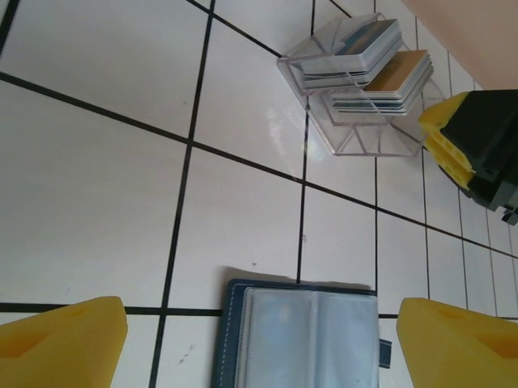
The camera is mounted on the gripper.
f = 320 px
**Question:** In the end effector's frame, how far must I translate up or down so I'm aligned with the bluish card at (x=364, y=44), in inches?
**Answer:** 2.7 in up

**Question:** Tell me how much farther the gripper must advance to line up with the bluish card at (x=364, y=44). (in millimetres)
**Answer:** 203 mm

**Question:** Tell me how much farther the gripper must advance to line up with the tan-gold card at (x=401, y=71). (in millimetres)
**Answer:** 200 mm

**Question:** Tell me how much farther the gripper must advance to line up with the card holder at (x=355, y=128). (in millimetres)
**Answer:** 239 mm

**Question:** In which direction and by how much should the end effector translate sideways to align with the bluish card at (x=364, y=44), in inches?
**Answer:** 3.1 in to the right

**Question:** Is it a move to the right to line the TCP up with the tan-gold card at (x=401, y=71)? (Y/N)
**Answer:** Y

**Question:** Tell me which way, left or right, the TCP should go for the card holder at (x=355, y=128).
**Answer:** right

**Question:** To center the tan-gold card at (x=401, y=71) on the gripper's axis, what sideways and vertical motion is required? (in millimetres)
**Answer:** 111 mm to the right, then 49 mm up

